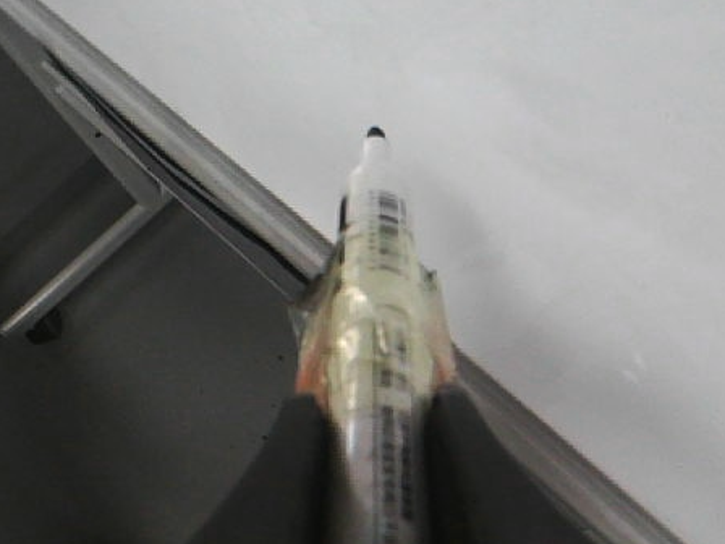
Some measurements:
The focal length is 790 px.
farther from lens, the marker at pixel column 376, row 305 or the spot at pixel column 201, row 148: The spot at pixel column 201, row 148
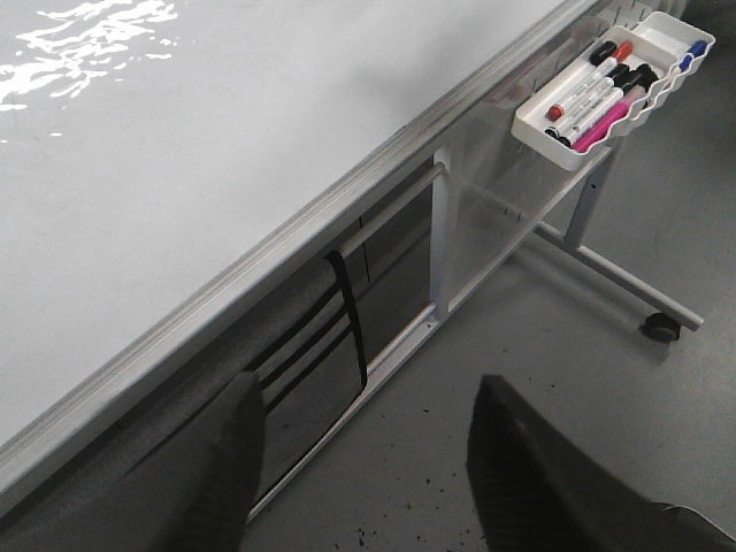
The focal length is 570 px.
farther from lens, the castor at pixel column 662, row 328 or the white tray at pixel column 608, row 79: The castor
